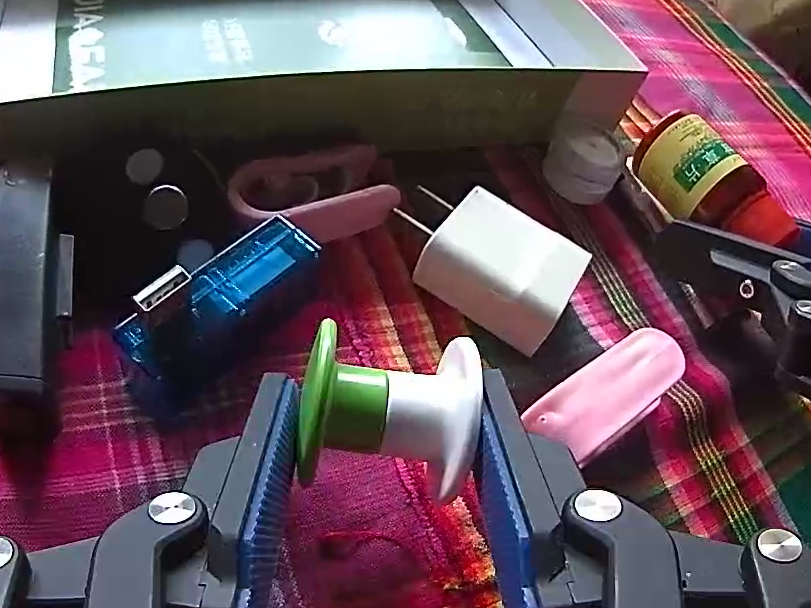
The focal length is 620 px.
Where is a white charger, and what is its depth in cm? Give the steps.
Pixel: (504, 267)
Edges: (436, 231), (565, 309)
Apparent span = √((565 - 436)² + (309 - 231)²) = 151 px
True span ≈ 3.9 cm
Distance = focal length · true span / apparent span = 620 · 3.9 / 151 = 16.0 cm
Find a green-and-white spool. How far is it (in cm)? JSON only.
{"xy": [394, 412], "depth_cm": 11.0}
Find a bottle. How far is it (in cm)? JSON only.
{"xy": [704, 177], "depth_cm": 17.1}
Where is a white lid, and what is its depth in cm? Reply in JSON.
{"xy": [584, 162], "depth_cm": 20.2}
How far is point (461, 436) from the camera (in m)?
0.106
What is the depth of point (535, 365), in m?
0.162
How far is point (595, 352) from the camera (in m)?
0.168
